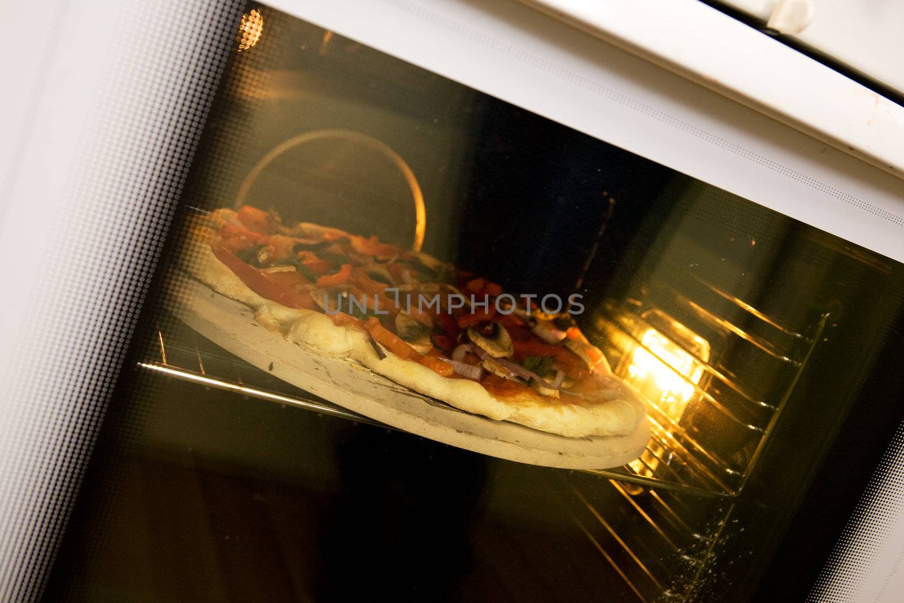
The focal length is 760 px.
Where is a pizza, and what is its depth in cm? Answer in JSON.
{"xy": [411, 321], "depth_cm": 49.6}
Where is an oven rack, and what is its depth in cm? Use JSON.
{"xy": [260, 384], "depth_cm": 44.4}
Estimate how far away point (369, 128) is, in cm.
38.2
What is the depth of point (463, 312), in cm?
52.3
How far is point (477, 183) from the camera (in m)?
0.417
